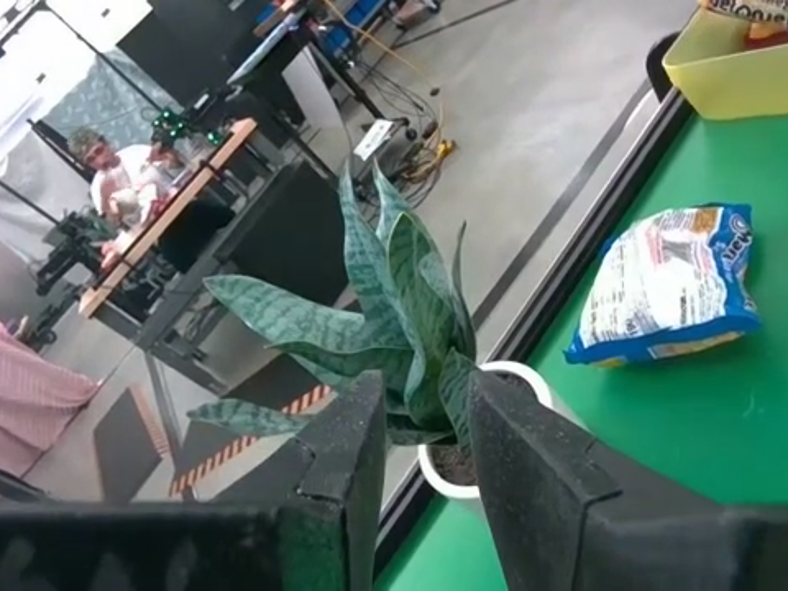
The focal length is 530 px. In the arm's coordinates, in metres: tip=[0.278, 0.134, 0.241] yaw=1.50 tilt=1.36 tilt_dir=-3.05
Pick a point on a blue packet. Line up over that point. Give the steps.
Blue packet: at (667, 309)
Spot straight below the gripper: below the picture
Gap right in the picture: about 0.063 m
Gap up in the picture: about 0.186 m
Picture right, in the arm's axes = (cos(yaw), sin(yaw)) = (cos(1.50), sin(1.50)) = (0.071, 0.997)
Picture up, in the arm's axes = (-sin(yaw), cos(yaw)) = (-0.997, 0.071)
Move = gap right * picture right + gap up * picture up = 0.063 * (0.071, 0.997) + 0.186 * (-0.997, 0.071) = (-0.181, 0.076) m
Goal = tip + move = (0.278, 0.134) + (-0.181, 0.076) = (0.097, 0.210) m
Length of the move = sqrt((-0.181)^2 + 0.076^2) = 0.196 m
Lined up already (within 0.02 m)? 0.196 >= 0.02, so no
